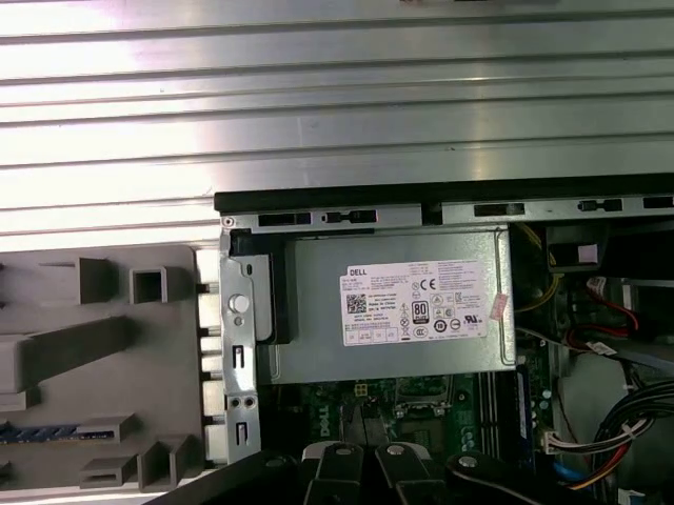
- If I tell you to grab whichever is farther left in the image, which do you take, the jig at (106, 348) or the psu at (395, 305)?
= the jig
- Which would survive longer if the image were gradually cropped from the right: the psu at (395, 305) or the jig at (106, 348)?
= the jig
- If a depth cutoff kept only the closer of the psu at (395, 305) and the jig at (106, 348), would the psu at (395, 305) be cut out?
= no
